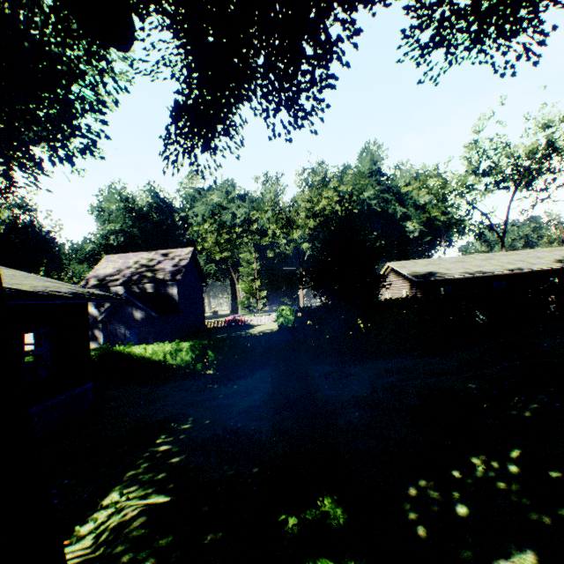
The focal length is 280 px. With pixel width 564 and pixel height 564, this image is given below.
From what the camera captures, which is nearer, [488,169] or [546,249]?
[546,249]

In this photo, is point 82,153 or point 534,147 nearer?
point 82,153

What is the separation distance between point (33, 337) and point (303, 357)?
35.3 metres

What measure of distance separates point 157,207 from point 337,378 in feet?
234

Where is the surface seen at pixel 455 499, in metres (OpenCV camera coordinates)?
(3.06, 3.83, 4.98)

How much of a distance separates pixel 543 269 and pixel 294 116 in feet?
94.3

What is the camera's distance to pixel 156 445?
8.05 m

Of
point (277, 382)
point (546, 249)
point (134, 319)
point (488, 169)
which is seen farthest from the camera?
point (488, 169)

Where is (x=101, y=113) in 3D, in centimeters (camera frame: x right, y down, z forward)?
(-443, -415, 693)

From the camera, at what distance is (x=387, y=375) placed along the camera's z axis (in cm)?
1247

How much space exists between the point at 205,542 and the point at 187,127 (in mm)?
12456

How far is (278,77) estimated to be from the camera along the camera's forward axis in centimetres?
1066

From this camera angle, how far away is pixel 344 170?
73250mm

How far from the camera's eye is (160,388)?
546 inches

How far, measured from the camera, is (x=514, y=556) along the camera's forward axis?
387 centimetres

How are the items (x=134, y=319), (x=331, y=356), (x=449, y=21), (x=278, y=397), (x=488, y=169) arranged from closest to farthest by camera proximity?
(x=278, y=397)
(x=449, y=21)
(x=331, y=356)
(x=134, y=319)
(x=488, y=169)

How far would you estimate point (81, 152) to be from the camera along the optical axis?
887 centimetres

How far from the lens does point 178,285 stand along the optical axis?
31.5m

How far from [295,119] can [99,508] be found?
501 inches

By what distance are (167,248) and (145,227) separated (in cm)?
798

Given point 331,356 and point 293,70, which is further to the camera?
point 331,356

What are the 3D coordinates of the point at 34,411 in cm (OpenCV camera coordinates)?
(-792, 413, 903)

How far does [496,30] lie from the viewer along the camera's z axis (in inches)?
402
